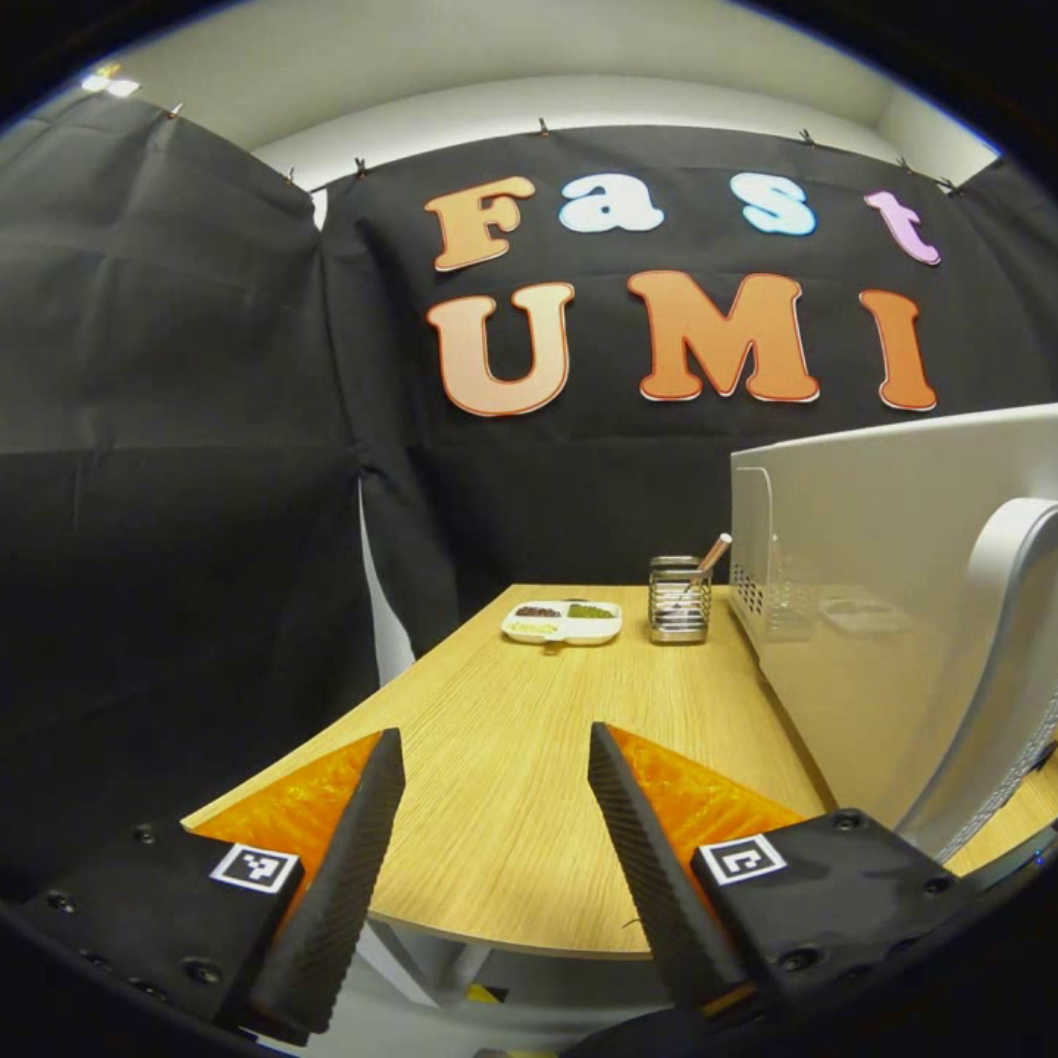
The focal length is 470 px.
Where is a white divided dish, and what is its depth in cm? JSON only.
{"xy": [529, 629], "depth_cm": 60.5}
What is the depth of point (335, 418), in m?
0.981
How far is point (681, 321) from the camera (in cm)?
78.6
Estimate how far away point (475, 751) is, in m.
0.324
